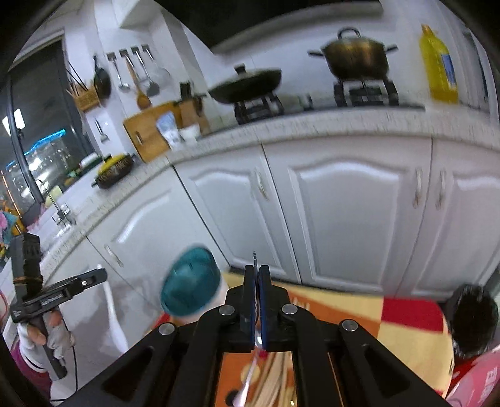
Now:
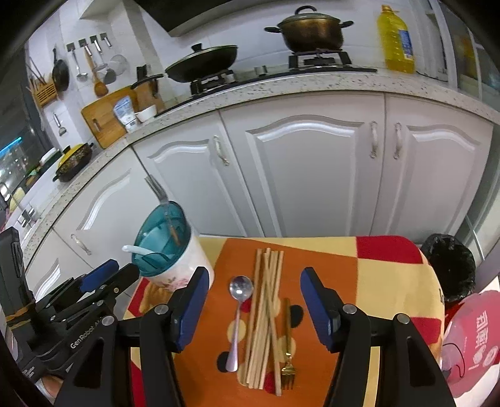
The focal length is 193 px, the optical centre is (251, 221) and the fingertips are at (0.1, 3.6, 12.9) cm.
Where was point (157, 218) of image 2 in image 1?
[189, 257]
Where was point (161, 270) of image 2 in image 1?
[187, 309]
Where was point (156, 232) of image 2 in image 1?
[187, 271]
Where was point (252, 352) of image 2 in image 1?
[260, 396]
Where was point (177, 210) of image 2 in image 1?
[207, 254]
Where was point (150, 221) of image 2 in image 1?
[182, 260]
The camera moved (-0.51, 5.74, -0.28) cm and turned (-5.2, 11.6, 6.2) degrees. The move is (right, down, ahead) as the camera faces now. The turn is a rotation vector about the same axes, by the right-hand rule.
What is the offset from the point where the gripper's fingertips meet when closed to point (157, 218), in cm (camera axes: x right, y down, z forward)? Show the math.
In image 1: (189, 257)
Lens distortion: too large to triangulate
Depth ~ 31.5 cm
Right of the camera ~ -16.7 cm
Down from the camera ~ -0.7 cm
Offset = (right, down, depth) - fingertips = (-16.7, -0.7, 31.5) - (0.1, 3.6, 12.9) = (-16.8, -4.3, 18.6) cm
If I closed now, would that point be between the fingertips? no
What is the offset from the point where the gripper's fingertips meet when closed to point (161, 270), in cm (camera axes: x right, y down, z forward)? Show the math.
In image 1: (187, 309)
Lens distortion: too large to triangulate
Depth ~ 24.1 cm
Right of the camera ~ -12.6 cm
Down from the camera ~ 6.7 cm
Offset = (right, down, depth) - fingertips = (-12.6, 6.7, 24.1) - (0.1, 3.6, 12.9) = (-12.7, 3.1, 11.2) cm
If I closed now, would that point be between the fingertips? no
